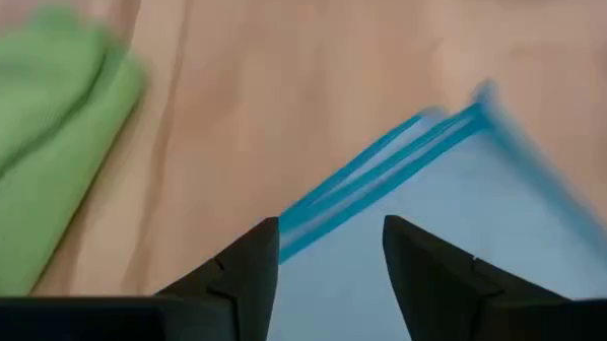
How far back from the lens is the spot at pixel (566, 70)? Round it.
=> 0.22m
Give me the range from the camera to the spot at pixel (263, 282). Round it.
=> 0.08m
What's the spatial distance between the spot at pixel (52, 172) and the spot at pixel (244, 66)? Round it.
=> 0.15m
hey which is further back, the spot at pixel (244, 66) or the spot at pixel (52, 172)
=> the spot at pixel (244, 66)
